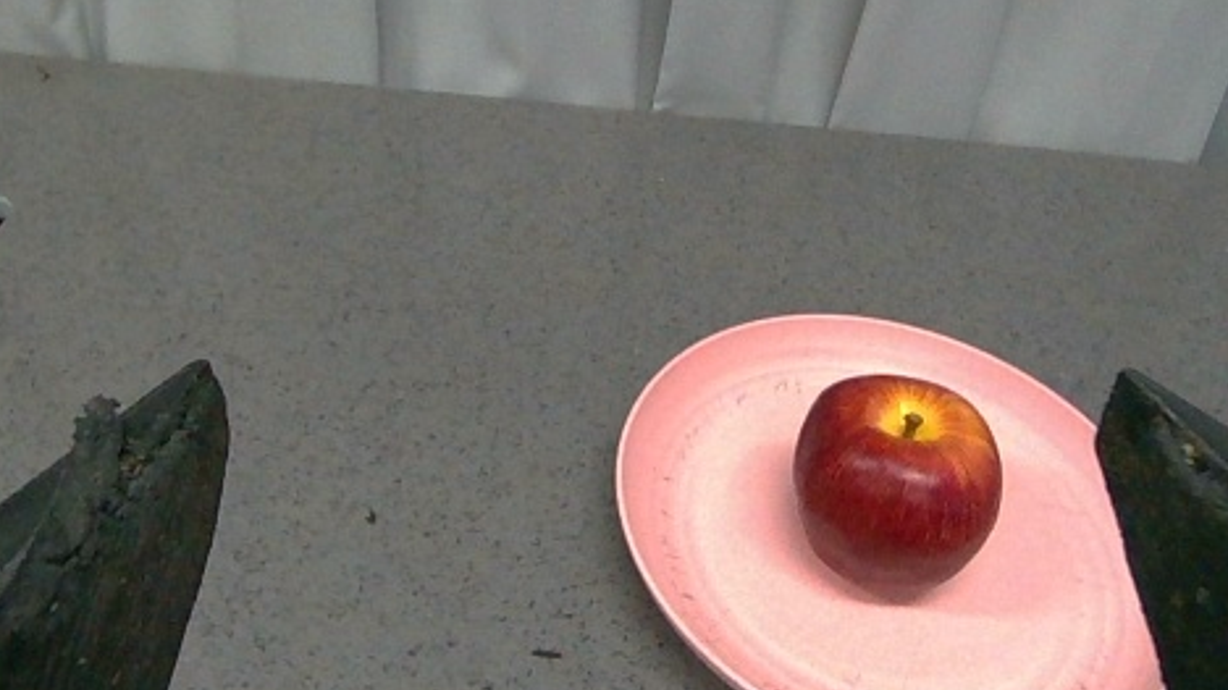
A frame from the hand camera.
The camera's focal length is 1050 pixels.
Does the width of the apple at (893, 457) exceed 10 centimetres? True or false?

false

